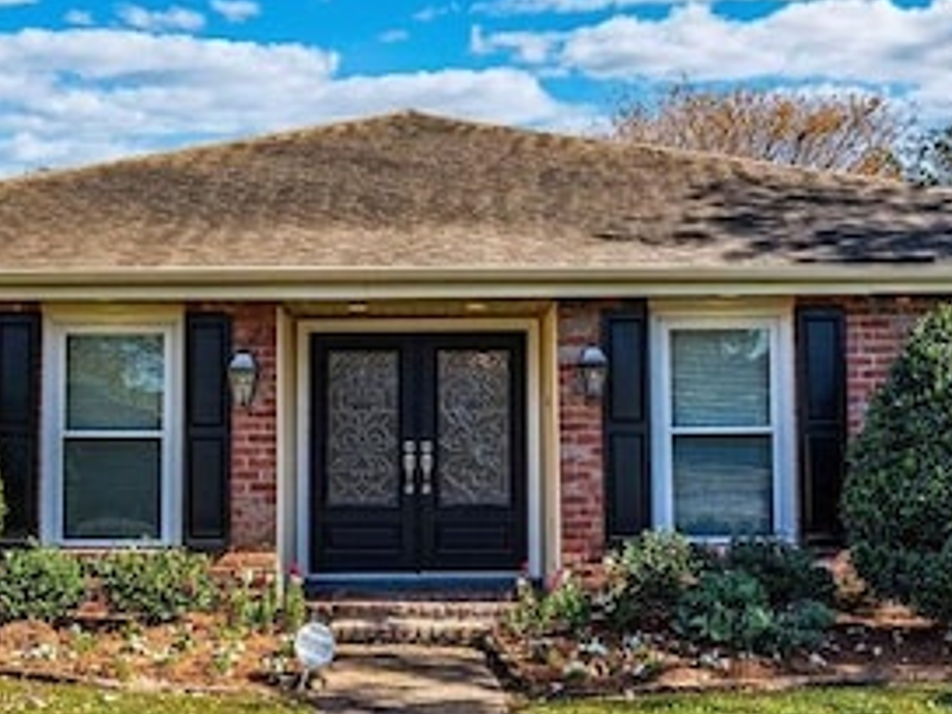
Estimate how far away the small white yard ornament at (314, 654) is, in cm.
749.2
